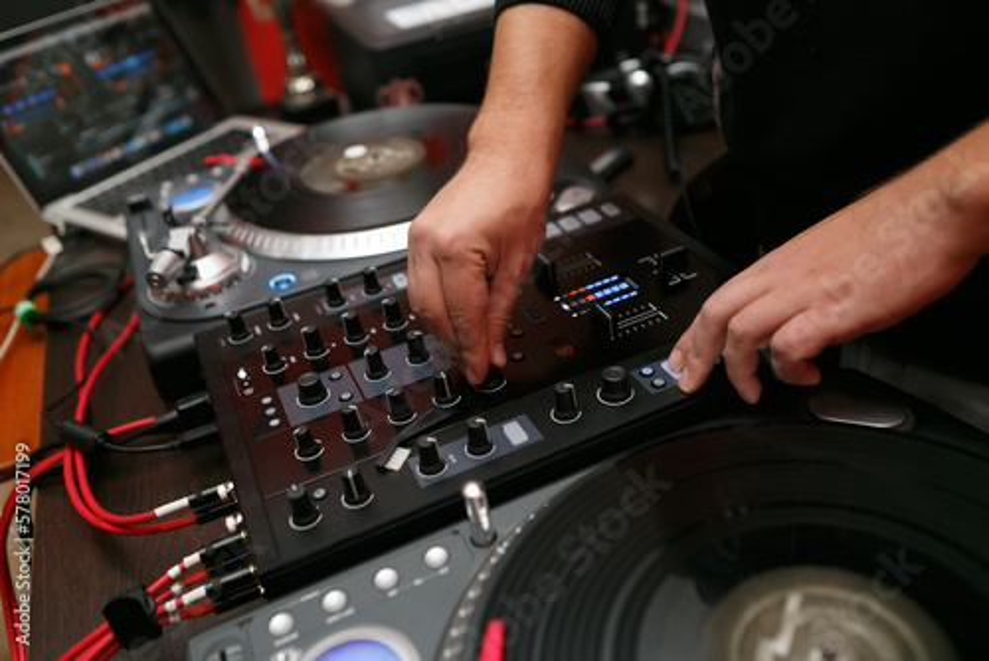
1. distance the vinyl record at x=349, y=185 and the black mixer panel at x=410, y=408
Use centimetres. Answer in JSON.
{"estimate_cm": 38.8}
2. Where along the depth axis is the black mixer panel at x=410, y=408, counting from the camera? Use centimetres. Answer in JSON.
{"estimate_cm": 85.0}
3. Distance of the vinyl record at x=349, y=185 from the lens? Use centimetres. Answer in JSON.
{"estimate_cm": 117.9}
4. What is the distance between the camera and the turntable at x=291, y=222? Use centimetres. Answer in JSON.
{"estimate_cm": 111.4}
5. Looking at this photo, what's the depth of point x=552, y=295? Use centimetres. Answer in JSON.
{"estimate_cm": 94.9}
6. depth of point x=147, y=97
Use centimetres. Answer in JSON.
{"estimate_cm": 145.0}
